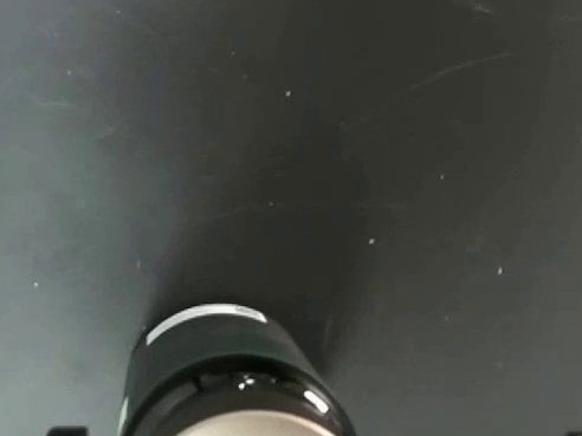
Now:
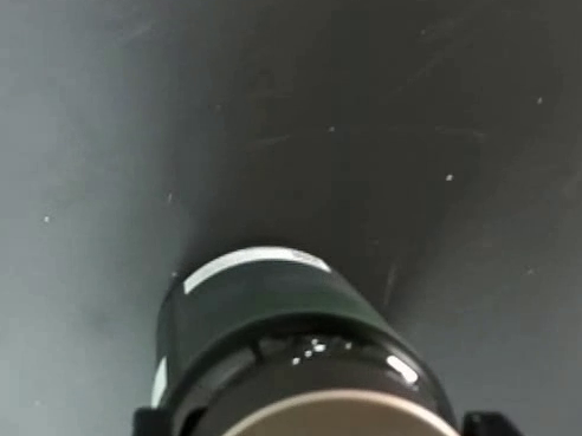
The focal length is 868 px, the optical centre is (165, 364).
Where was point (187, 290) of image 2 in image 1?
[149, 340]
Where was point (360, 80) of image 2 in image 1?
[292, 165]
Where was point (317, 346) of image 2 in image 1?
[248, 381]
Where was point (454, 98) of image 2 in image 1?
[372, 177]
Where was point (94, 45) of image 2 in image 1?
[71, 143]
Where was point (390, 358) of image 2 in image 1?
[307, 392]
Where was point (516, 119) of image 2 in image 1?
[424, 193]
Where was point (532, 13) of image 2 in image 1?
[431, 108]
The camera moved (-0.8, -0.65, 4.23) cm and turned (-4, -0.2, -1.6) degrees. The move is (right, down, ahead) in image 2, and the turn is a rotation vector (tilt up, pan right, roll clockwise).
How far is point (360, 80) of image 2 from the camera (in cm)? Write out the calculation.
Match in image 1: (292, 165)
Lens distortion: small
Corrected for the turn = (292, 165) rotated by (4, 0.2, 1.6) degrees = (304, 104)
Disparity in x = 304 − 360 = -56 px
Pixels from centre = 304 − 165 = 139 px
Depth = (focal length × move right − pixels from centre × move ahead) / disparity = (868 × (-0.8) − 139 × 4.23) / (-56) = (-694.4 − 587.97) / (-56) = -1282.37 / (-56) = 22.9 cm
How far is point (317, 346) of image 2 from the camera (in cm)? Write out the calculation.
Match in image 1: (248, 381)
Lens distortion: small
Corrected for the turn = (248, 381) rotated by (4, 0.2, 1.6) degrees = (251, 323)
Disparity in x = 251 − 317 = -66 px
Pixels from centre = 251 − 165 = 86 px
Depth = (focal length × move right − pixels from centre × move ahead) / disparity = (868 × (-0.8) − 86 × 4.23) / (-66) = (-694.4 − 363.78) / (-66) = -1058.18 / (-66) = 16.0 cm
